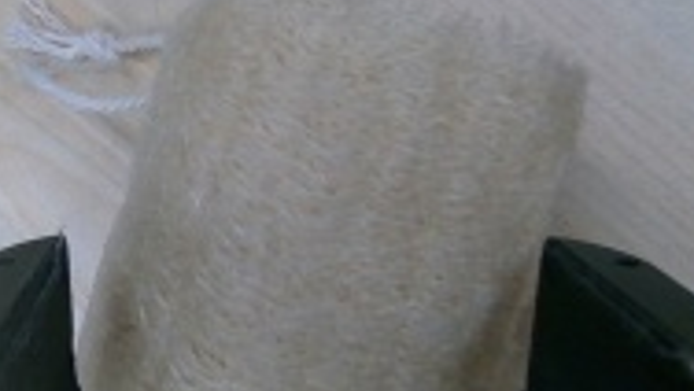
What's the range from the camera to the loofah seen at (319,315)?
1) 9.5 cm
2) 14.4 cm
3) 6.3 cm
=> 1
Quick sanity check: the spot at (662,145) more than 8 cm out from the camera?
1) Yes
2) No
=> 1
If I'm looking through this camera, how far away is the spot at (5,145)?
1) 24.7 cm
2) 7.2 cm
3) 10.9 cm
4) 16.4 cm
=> 4
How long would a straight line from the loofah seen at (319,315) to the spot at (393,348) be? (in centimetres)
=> 0.9 cm
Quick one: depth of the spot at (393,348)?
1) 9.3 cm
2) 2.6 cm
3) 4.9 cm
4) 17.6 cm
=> 1
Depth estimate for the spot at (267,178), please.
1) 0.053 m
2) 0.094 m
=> 2
